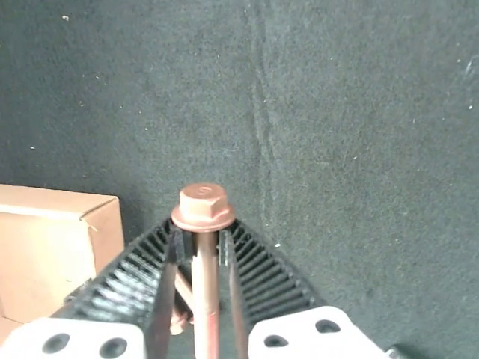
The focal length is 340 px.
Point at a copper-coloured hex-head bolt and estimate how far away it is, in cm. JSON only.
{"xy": [203, 211], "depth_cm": 11.7}
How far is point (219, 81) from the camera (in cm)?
23.5
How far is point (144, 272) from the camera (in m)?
0.10
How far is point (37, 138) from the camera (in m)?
0.31
